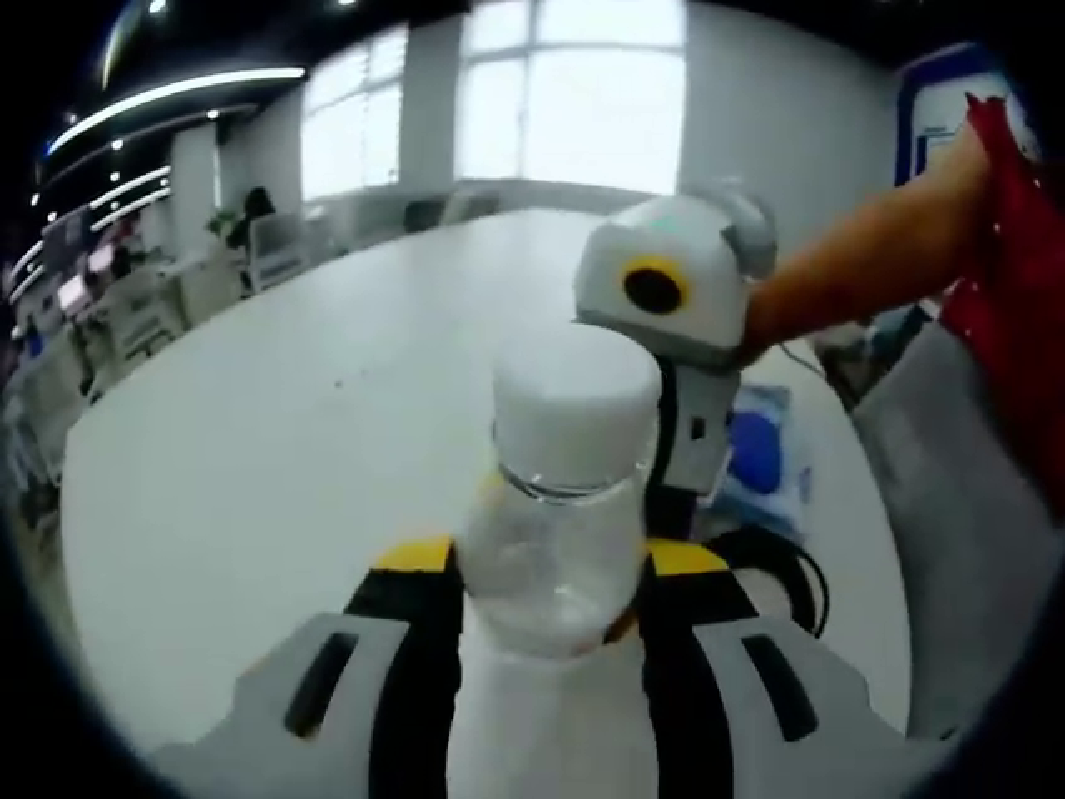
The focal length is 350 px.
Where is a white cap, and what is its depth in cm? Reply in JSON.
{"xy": [574, 408], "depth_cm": 5.9}
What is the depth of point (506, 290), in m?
0.62
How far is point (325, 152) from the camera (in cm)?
268.4
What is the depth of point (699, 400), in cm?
14.7
